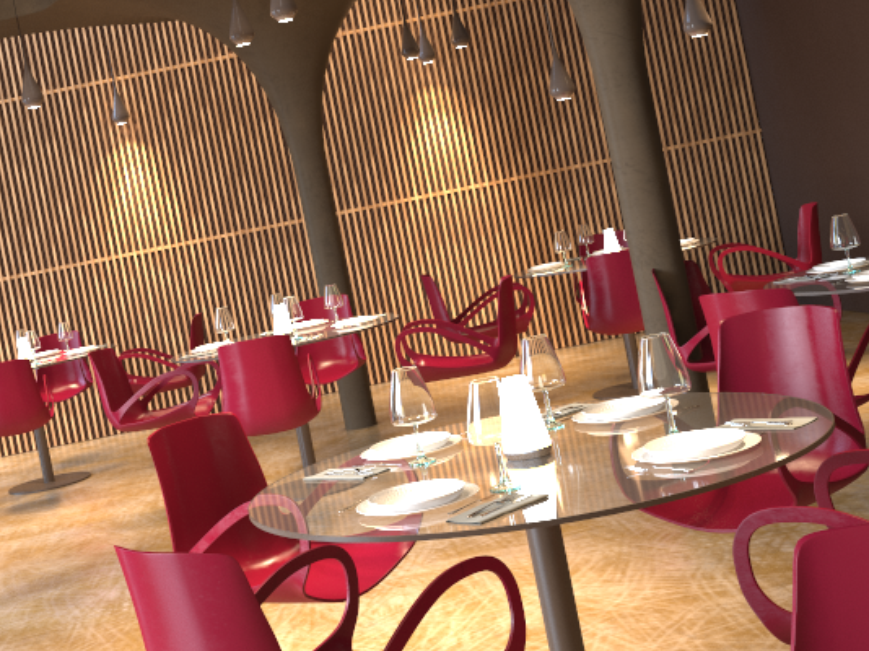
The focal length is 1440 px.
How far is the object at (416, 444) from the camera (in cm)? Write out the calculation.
Opposite edges: (364, 458), (457, 435)
True size ~ 31.1 cm
Apparent size = sqrt((457 - 364)**2 + (458 - 435)**2) = 96 px
Distance from the camera = focal length * true size / apparent size = 1440 * 31.1 / 96 = 466.5 cm
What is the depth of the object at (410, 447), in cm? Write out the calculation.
Opposite edges: (360, 456), (462, 439)
True size ~ 33.3 cm
Apparent size = sqrt((462 - 360)**2 + (456 - 439)**2) = 103 px
Distance from the camera = focal length * true size / apparent size = 1440 * 33.3 / 103 = 465.6 cm
